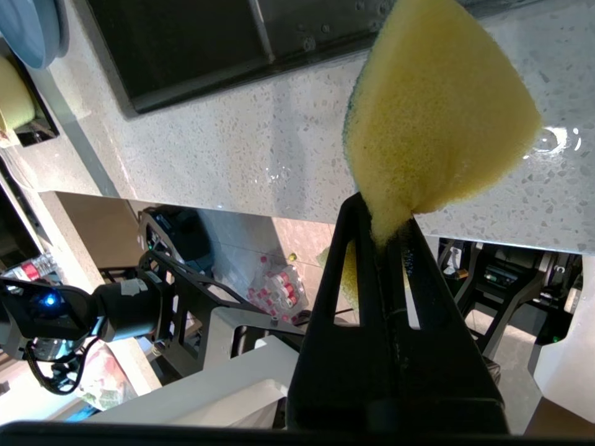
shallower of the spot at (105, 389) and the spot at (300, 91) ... the spot at (300, 91)
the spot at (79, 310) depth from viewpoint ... 0.556m
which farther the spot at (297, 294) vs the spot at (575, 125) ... the spot at (297, 294)
